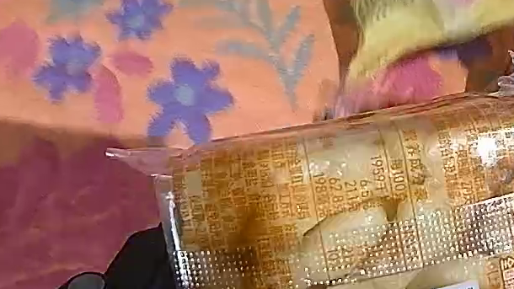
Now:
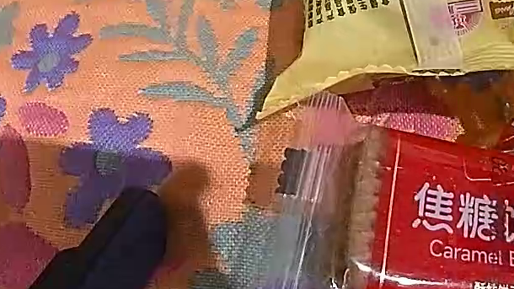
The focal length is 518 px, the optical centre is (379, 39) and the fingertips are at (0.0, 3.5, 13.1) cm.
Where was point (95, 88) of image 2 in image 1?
[176, 42]
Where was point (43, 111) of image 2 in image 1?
[132, 57]
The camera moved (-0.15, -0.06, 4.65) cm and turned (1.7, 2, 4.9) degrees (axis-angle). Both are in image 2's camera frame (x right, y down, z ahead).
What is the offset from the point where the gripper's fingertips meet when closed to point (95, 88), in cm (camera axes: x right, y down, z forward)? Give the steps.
Same point in image 1: (176, 42)
Lens distortion: too large to triangulate
Depth by eye ≈ 12.0 cm
Right of the camera ≈ -7.4 cm
Down from the camera ≈ 1.2 cm
From the fingertips = (right, down, depth) - fingertips = (-7.4, 1.2, 12.0) - (0.0, 3.5, 13.1) = (-7.4, -2.3, -1.1) cm
Between the fingers? no
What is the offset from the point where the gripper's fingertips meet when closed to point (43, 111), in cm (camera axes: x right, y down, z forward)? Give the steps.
Same point in image 1: (132, 57)
Lens distortion: too large to triangulate
Depth by eye ≈ 11.3 cm
Right of the camera ≈ -8.7 cm
Down from the camera ≈ 1.9 cm
From the fingertips = (right, down, depth) - fingertips = (-8.7, 1.9, 11.3) - (0.0, 3.5, 13.1) = (-8.7, -1.6, -1.8) cm
Between the fingers? no
